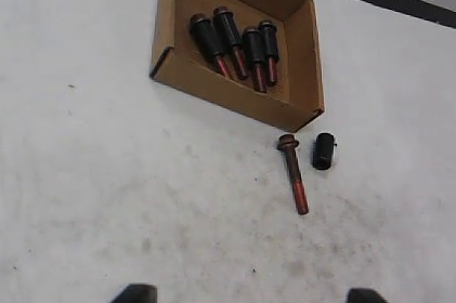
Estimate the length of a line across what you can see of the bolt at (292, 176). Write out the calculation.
Actual span ≈ 7.2 cm
Opposite edges: (286, 134), (298, 213)
Apparent span = √((298 - 286)² + (213 - 134)²) = 80 px
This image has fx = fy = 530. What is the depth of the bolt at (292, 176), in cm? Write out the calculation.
Distance from the camera = focal length · actual span / apparent span = 530 · 7.2 / 80 = 47.7 cm
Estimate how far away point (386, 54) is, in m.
0.669
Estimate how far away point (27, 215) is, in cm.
33.5
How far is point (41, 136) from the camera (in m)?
0.366
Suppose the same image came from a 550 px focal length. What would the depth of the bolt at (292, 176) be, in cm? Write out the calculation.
Distance from the camera = focal length · actual span / apparent span = 550 · 7.2 / 80 = 49.5 cm
